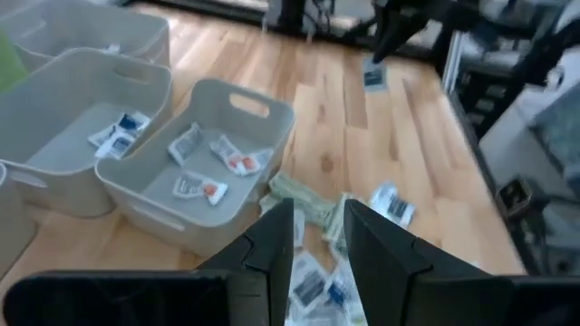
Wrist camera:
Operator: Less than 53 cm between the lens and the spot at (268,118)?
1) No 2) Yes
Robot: 2
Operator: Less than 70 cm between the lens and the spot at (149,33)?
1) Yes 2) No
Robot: 1
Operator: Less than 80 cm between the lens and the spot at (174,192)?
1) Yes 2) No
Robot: 1
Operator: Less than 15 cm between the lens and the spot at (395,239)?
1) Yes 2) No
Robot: 1
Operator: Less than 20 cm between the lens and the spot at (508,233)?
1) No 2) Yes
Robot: 1
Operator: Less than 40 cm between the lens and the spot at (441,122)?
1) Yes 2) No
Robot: 2
